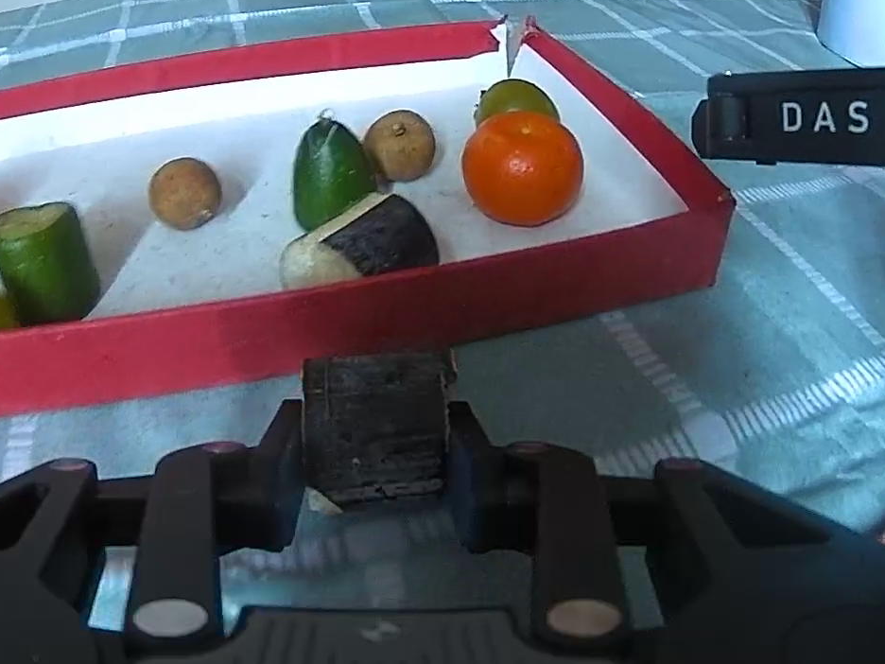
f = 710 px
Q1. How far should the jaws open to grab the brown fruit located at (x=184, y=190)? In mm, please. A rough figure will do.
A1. 25 mm

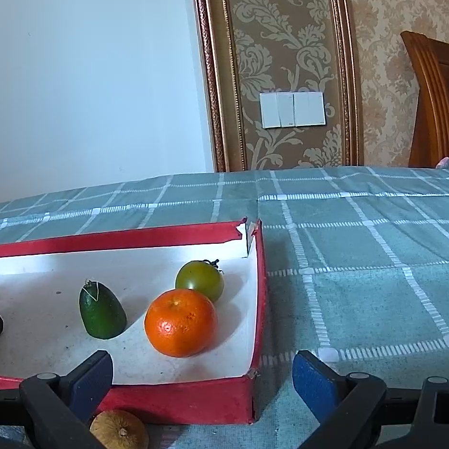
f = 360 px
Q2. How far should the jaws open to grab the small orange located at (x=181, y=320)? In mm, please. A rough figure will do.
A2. 44 mm

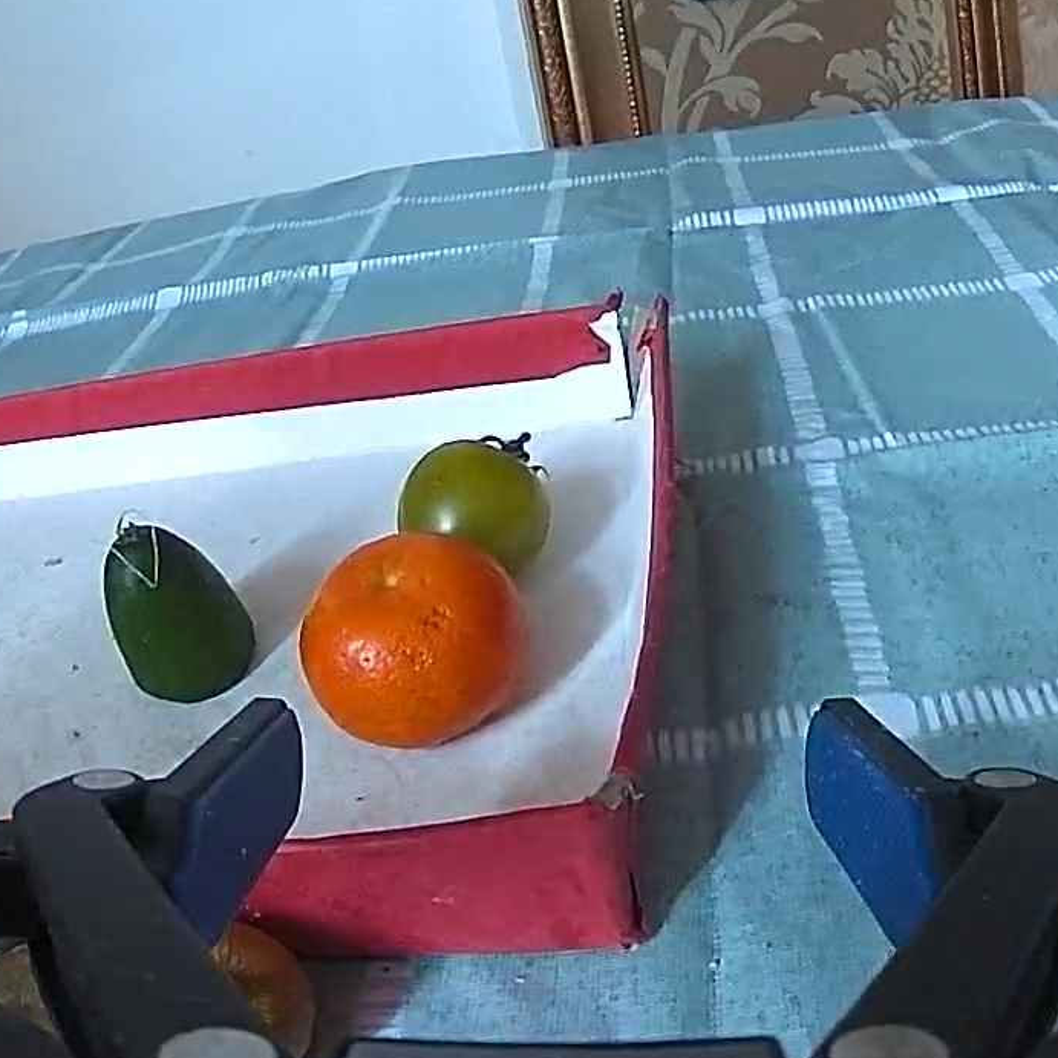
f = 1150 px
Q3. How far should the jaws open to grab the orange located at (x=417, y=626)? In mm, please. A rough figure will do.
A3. 44 mm

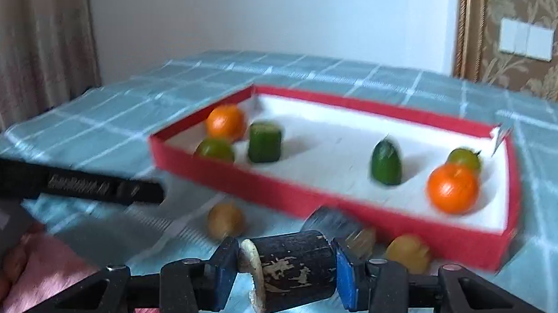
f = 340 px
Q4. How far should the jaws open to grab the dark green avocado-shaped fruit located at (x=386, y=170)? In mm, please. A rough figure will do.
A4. 26 mm

